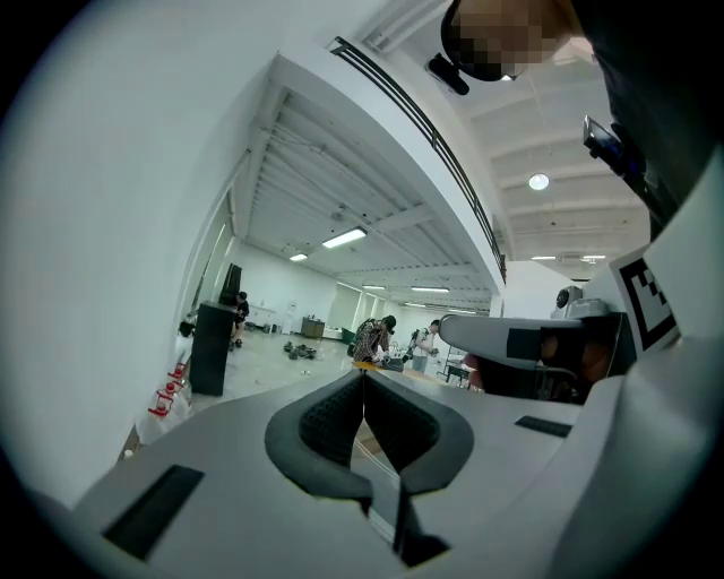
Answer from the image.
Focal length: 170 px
Which has the larger distance to the camera, pixel 301,294 or pixel 352,174? pixel 301,294
Which has the larger distance to the camera, pixel 307,327 or pixel 350,235? pixel 307,327
Which has the larger distance to the camera, pixel 502,205 or pixel 482,166? pixel 502,205
Find the distance between pixel 444,257 and the camera. roughly 317 centimetres
